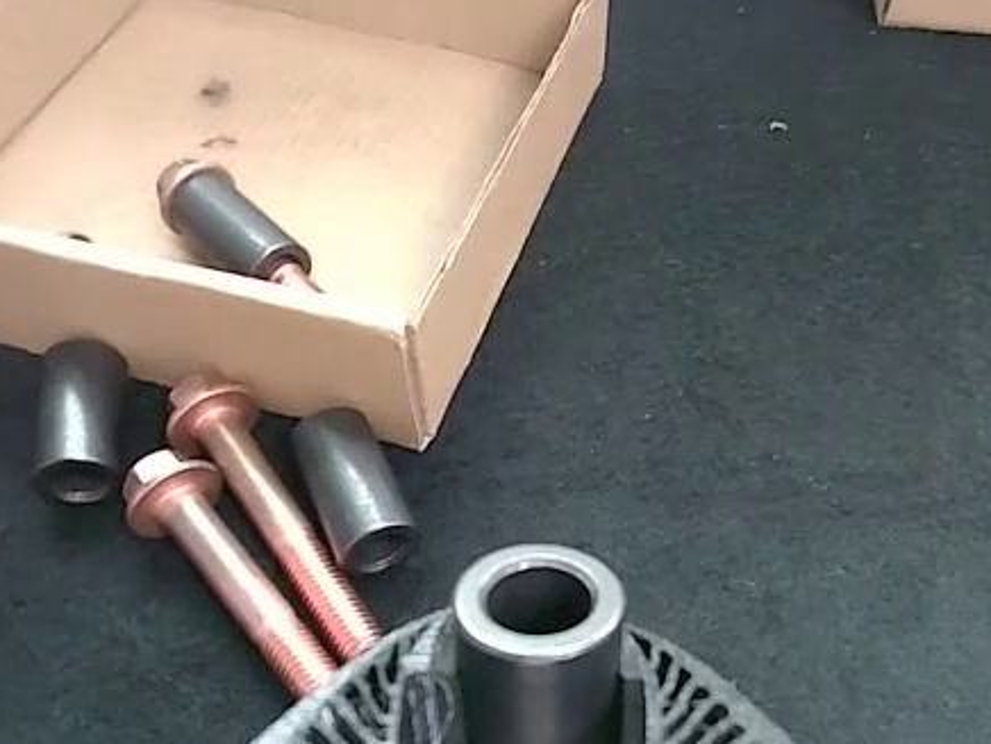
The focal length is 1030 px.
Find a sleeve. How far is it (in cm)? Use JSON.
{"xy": [535, 740], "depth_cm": 11.6}
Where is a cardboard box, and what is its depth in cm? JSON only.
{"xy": [187, 308], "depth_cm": 21.9}
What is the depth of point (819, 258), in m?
0.278
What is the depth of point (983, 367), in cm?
25.6
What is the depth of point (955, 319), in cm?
26.5
